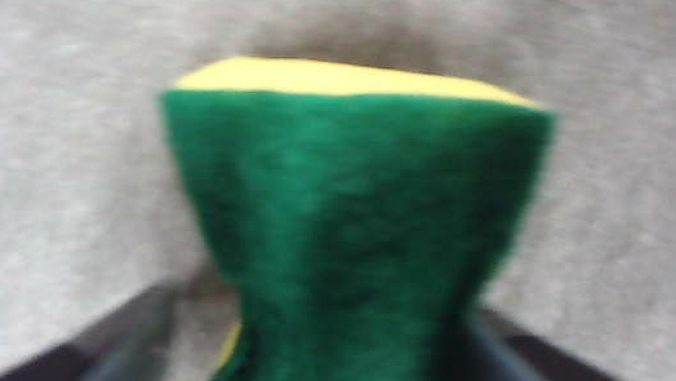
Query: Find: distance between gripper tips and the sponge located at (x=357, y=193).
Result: 4.1 cm
